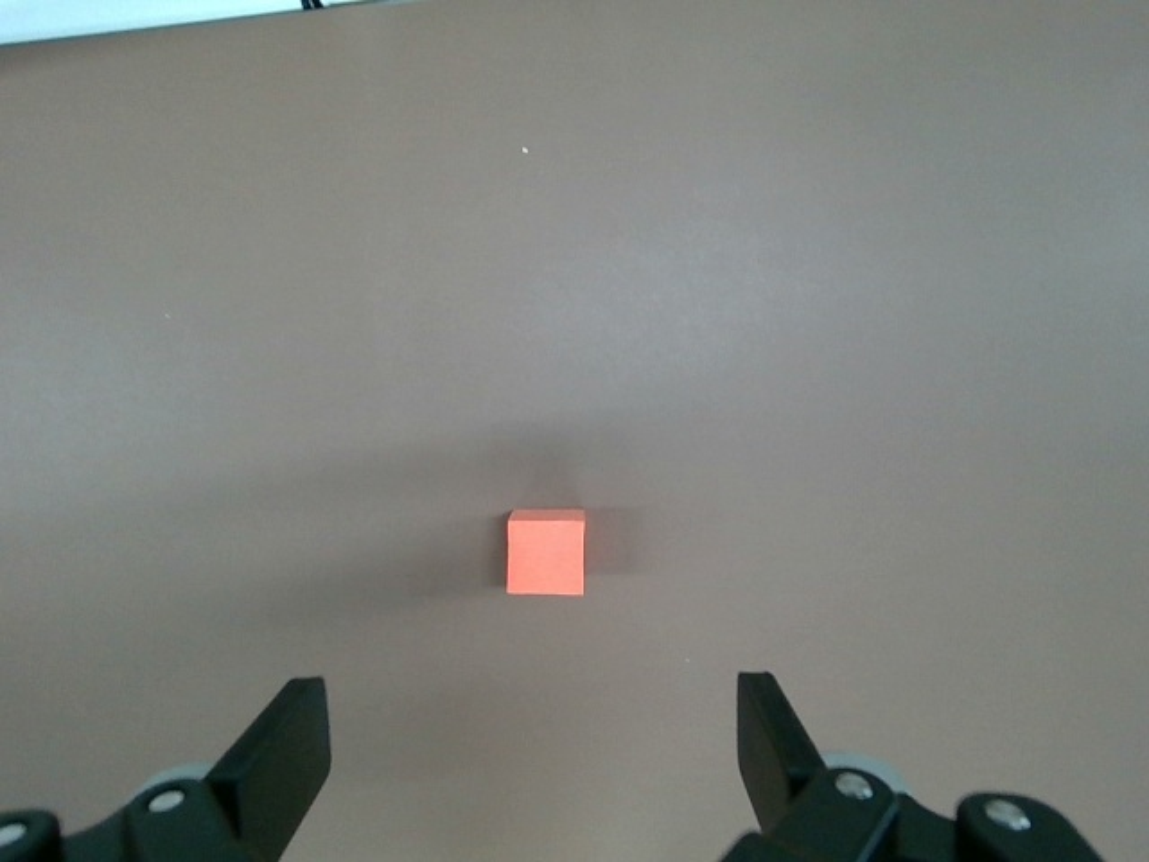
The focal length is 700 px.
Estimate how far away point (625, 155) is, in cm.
58.7
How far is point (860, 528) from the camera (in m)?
0.62
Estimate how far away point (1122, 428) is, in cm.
61.1
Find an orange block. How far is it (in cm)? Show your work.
Pixel: (548, 550)
Edge pixels: (507, 552), (584, 552)
Size in pixels = 584 - 507 = 77 px
Actual size: about 6.2 cm
Distance = focal length * actual size / size in pixels = 700 * 6.2 / 77 = 56.4 cm
